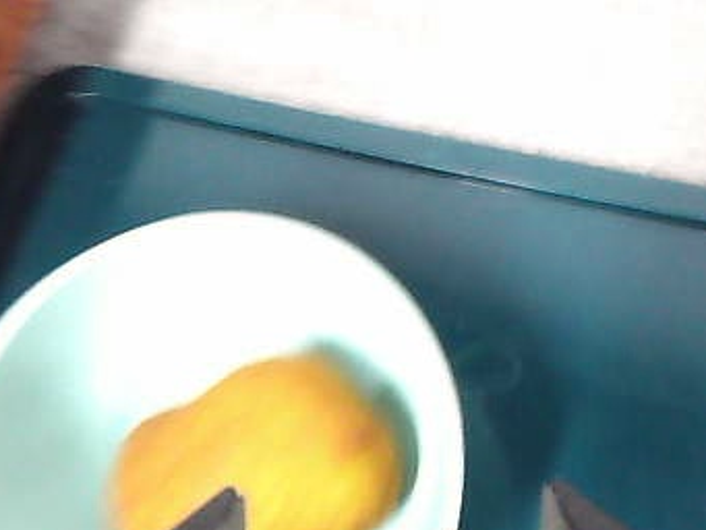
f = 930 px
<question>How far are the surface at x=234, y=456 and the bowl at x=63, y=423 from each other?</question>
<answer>2 inches.</answer>
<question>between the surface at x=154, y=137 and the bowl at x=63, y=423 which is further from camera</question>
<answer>The surface at x=154, y=137.</answer>
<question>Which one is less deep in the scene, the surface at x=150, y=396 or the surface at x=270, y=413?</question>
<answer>The surface at x=270, y=413.</answer>
